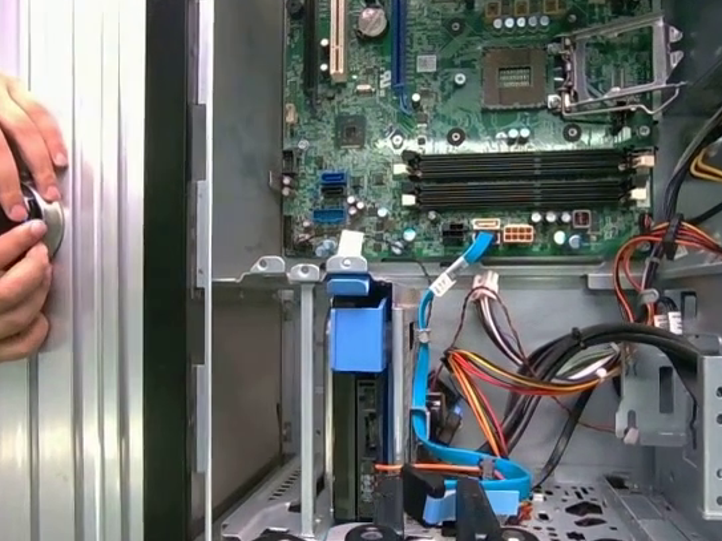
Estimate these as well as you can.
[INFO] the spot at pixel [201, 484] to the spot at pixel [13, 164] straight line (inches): 12.5
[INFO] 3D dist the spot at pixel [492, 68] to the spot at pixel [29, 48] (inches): 14.5
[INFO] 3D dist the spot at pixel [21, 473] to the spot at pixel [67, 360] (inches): 3.9
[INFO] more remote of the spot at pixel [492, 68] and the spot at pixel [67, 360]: spot at pixel [67, 360]
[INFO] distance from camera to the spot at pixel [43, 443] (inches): 16.6
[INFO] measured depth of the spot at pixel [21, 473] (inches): 16.7
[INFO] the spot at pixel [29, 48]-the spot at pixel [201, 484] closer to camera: spot at pixel [201, 484]
